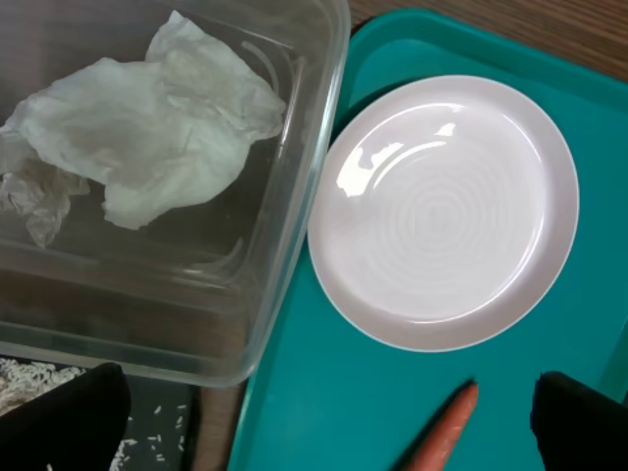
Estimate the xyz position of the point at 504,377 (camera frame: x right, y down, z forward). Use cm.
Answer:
(15.4, 11.4, 33.4)

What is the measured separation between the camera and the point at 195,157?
0.246 meters

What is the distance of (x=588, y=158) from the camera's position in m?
0.295

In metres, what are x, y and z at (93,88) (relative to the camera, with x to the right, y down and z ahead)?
(-0.118, -0.079, 0.232)

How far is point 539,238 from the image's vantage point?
0.983 feet

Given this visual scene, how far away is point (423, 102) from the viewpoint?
0.270 meters

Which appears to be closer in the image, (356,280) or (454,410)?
(356,280)

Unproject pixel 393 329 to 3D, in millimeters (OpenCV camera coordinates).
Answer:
(57, 67, 300)

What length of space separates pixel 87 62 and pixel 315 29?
135 millimetres

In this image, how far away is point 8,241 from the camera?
0.273 meters

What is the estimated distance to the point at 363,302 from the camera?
30.0 centimetres

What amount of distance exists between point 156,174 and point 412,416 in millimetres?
262

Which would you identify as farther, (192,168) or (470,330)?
(470,330)

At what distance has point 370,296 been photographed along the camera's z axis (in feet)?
0.993

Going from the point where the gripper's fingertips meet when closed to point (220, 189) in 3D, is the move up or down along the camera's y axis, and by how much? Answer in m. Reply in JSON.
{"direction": "up", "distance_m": 0.062}

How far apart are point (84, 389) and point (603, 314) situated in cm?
37.2

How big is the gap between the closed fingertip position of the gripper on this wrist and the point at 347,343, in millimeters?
225

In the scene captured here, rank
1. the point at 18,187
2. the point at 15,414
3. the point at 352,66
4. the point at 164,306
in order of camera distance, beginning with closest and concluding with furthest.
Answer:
the point at 15,414 → the point at 18,187 → the point at 352,66 → the point at 164,306

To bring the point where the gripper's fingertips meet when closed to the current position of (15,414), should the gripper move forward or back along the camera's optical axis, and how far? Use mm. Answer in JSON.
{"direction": "back", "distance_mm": 25}

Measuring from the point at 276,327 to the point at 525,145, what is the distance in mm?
214

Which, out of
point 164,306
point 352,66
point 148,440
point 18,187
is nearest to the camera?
point 18,187

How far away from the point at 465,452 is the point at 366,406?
0.329ft

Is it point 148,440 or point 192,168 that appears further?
point 148,440

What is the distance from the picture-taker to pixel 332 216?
0.934 ft

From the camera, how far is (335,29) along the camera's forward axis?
0.551ft

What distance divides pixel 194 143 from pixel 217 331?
0.133 meters

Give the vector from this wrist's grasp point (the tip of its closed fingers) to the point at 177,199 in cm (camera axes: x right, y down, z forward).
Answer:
(-8.1, -5.5, 15.2)
